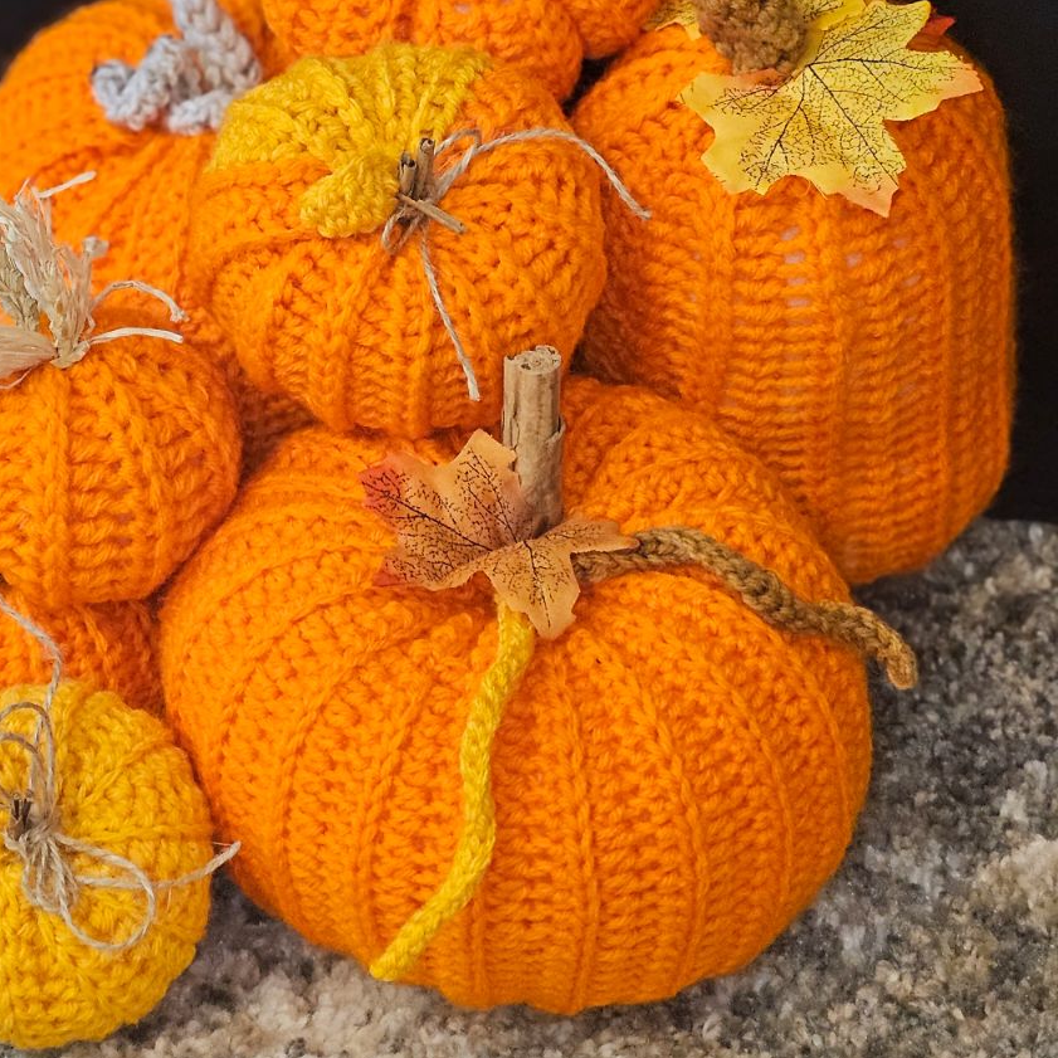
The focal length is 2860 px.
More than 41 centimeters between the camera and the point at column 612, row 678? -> yes
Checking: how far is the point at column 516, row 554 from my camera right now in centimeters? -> 88.4 centimeters
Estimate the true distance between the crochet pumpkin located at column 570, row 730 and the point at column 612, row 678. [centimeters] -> 2.1 centimeters
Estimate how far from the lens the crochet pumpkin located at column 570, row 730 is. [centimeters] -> 87.2 centimeters
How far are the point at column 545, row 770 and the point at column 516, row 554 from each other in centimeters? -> 6.6 centimeters
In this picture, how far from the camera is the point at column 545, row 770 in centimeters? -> 87.2 centimeters
